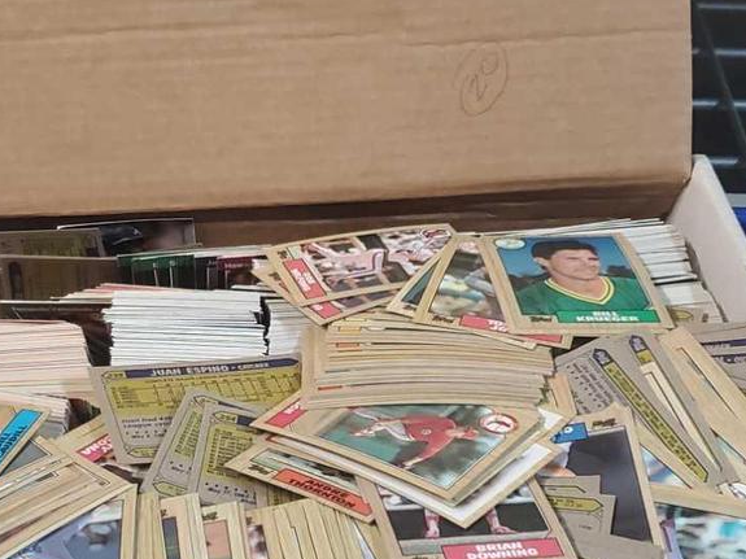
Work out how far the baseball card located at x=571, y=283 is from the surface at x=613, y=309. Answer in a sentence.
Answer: The distance separating the baseball card located at x=571, y=283 and the surface at x=613, y=309 is roughly 0.8 inches.
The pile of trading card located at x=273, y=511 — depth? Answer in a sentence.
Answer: Along the camera's viewing axis, the pile of trading card located at x=273, y=511 is 23.5 inches out.
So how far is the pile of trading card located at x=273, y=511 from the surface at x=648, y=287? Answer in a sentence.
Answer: Between the pile of trading card located at x=273, y=511 and the surface at x=648, y=287, the distance is 7.0 inches.
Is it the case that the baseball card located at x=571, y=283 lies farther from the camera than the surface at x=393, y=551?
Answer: Yes
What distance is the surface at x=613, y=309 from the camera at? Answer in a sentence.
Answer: The distance from the camera to the surface at x=613, y=309 is 26.0 inches.
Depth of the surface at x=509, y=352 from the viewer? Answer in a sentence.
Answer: The surface at x=509, y=352 appears at a camera distance of 25.3 inches.
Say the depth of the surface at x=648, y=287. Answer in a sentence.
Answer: The camera sees the surface at x=648, y=287 at a depth of 26.3 inches.
